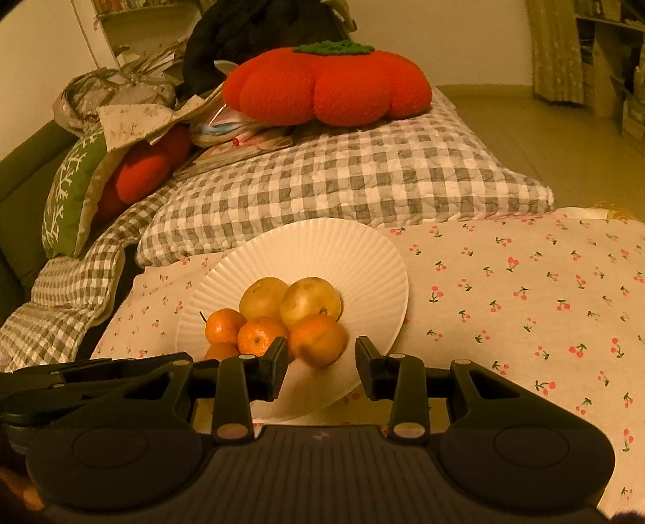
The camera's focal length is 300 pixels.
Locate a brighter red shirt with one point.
The camera can't see the brighter red shirt from here.
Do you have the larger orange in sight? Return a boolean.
true
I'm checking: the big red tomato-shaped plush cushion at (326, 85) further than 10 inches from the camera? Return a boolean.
true
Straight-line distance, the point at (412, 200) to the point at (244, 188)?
8.5 inches
